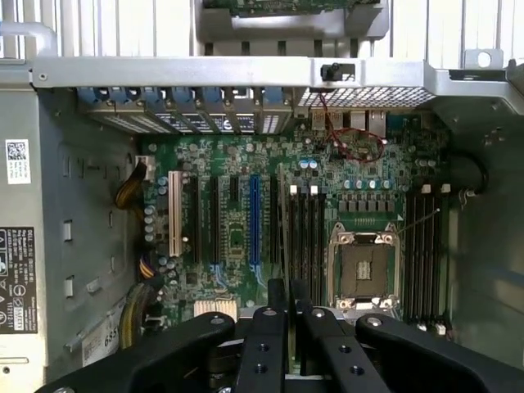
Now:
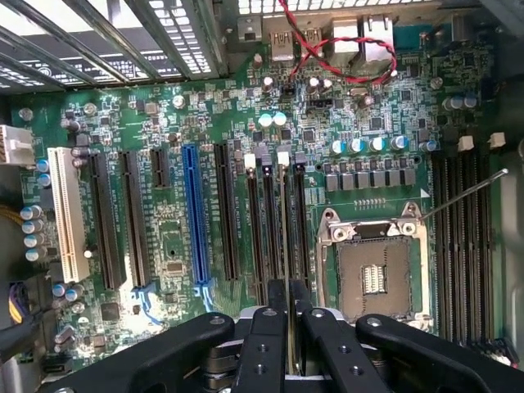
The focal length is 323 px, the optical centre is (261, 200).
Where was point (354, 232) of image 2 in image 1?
[353, 239]
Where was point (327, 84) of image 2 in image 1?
[343, 145]
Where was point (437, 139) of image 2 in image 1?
[410, 184]
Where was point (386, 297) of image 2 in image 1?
[370, 283]
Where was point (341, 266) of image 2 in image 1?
[343, 260]
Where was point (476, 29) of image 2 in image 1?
[438, 118]
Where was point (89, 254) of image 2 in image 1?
[186, 239]
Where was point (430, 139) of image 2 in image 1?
[405, 183]
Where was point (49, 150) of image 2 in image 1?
[169, 172]
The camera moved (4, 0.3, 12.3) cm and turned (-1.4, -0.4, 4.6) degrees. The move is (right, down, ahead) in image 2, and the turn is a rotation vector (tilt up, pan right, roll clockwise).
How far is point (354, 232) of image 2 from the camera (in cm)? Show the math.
In image 1: (353, 239)
Lens distortion: small
Without the rotation = (353, 239) rotated by (1.4, 0.4, -4.6) degrees = (358, 224)
Shift in y = 224 - 232 = -8 px, too small to triangulate
Depth by eye ~ 21.8 cm
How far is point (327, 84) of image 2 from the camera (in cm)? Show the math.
In image 1: (343, 145)
Lens distortion: small
Without the rotation = (343, 145) rotated by (1.4, 0.4, -4.6) degrees = (341, 130)
Shift in y = 130 - 84 = 46 px
Pixels from centre = 130 - 200 = -70 px
Depth = (focal length * move down - pixels from centre * move ahead) / shift = (323 * 0.3 - (-70) * 12.3) / 46 = (96.9 - (-861)) / 46 = 957.9 / 46 = 20.8 cm
